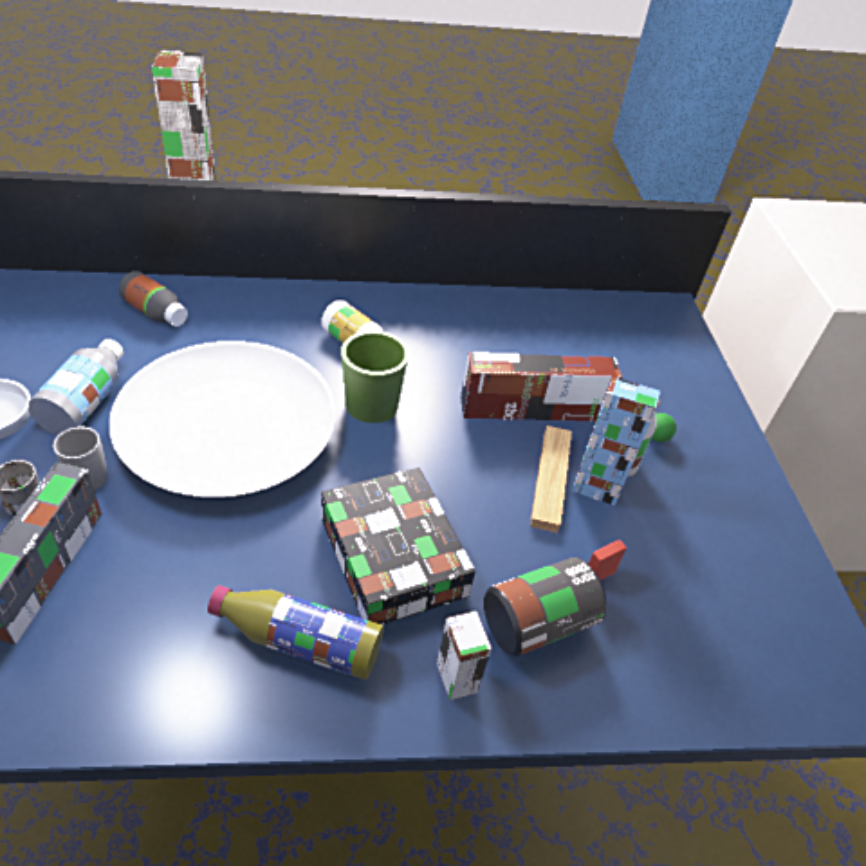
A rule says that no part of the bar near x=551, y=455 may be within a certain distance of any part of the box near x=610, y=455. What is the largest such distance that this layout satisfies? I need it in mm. 12
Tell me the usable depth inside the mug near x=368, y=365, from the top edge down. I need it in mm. 86
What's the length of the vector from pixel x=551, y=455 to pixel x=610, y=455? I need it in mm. 99
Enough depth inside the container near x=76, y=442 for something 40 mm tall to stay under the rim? Yes.
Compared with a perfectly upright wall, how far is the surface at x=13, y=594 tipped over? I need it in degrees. 0
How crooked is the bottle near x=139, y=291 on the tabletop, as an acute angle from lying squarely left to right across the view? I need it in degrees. 37
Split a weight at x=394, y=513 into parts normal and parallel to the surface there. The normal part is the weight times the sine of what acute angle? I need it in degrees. 90
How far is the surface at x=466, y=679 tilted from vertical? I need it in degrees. 0
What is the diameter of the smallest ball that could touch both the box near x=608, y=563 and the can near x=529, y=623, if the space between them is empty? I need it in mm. 24
